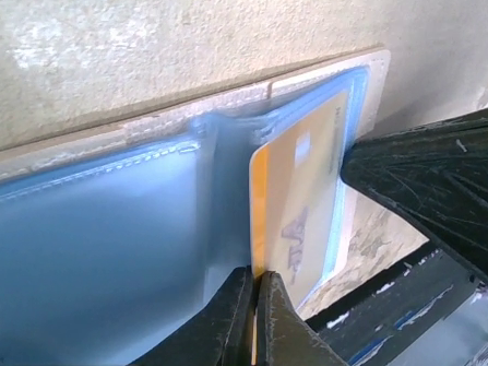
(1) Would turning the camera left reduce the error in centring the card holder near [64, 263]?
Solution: Yes.
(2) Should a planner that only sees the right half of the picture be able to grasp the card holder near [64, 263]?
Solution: No.
